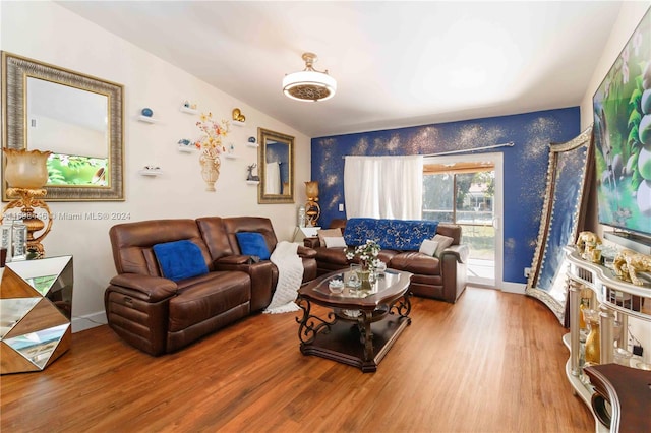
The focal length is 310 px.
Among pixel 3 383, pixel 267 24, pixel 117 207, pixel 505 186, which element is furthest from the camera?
pixel 505 186

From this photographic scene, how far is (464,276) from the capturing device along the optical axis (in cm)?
420

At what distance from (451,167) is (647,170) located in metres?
3.38

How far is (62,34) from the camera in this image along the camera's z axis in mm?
2838

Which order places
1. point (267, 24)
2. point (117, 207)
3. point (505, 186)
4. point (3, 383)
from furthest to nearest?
point (505, 186), point (117, 207), point (267, 24), point (3, 383)

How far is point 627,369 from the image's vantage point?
1061 mm

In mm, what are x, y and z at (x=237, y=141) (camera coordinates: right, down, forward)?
(-1289, -1095, 4516)

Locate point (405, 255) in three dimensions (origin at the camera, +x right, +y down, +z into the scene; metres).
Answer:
(1.09, 0.54, 4.21)

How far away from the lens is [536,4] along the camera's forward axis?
86.4 inches

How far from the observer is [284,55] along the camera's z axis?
10.4ft

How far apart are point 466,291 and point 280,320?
2.66 metres

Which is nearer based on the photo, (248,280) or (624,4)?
(624,4)

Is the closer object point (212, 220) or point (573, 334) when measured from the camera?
point (573, 334)

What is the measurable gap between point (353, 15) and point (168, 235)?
8.99ft

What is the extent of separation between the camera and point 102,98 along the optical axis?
3123mm

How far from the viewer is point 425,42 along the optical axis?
271 cm

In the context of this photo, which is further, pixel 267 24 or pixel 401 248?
pixel 401 248

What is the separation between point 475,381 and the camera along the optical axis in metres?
2.10

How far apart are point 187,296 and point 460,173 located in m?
4.08

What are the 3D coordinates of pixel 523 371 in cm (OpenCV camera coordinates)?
(142, 111, 221)

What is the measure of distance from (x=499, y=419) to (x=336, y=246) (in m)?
3.34

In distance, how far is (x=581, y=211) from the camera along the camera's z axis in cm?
296

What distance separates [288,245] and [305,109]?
6.76 ft
